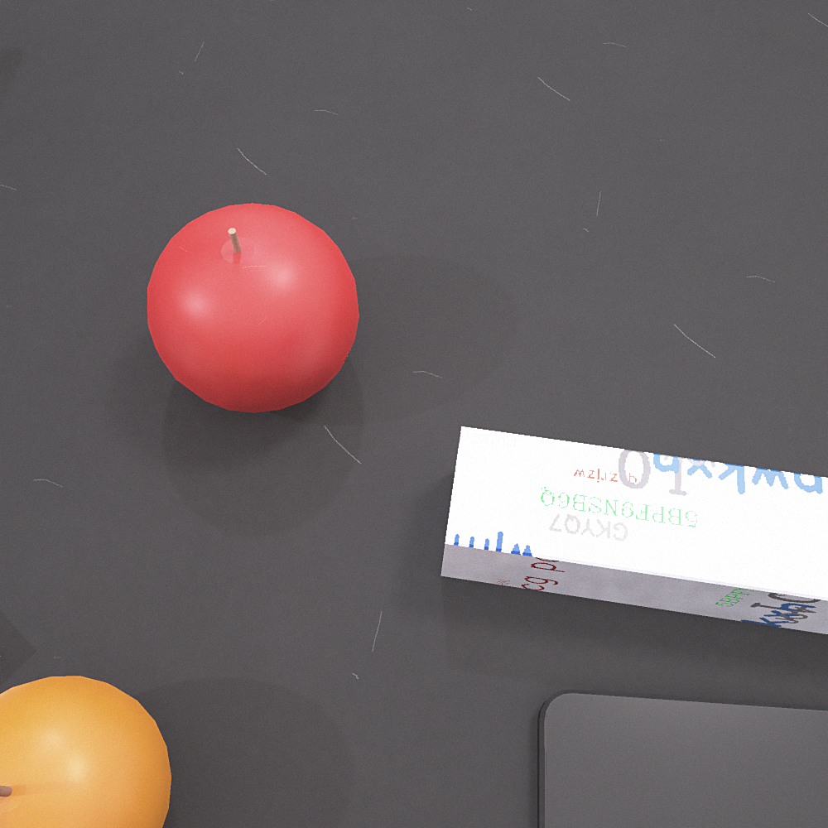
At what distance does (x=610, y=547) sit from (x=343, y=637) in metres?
0.099

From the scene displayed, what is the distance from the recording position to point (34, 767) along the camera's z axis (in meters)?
0.219

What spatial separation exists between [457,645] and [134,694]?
0.367 feet

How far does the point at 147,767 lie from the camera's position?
0.771 ft

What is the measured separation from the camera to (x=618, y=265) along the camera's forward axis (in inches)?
14.41

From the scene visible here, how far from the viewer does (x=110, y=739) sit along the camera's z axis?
0.230 metres

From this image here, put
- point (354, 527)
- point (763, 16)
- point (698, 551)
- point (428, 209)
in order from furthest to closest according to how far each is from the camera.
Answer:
point (763, 16), point (428, 209), point (354, 527), point (698, 551)

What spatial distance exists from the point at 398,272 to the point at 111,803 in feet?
0.753

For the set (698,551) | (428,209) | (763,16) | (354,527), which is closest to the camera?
(698,551)

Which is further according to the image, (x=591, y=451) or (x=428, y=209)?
(x=428, y=209)

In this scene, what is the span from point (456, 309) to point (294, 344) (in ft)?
0.314

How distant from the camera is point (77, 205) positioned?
0.379 m

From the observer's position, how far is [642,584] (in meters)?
0.276

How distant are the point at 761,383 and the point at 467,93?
0.199m

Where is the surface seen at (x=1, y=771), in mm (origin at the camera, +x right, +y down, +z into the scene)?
(-108, 93, 218)

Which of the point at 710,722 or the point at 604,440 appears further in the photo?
the point at 604,440

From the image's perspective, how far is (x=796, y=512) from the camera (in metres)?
0.273

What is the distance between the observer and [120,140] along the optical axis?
0.397 m

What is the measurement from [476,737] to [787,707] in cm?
10.3

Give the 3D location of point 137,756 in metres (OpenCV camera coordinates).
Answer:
(-0.077, 0.096, 0.234)

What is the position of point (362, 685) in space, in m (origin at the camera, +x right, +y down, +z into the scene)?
(-0.018, 0.093, 0.287)

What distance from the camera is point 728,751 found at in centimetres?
27.0
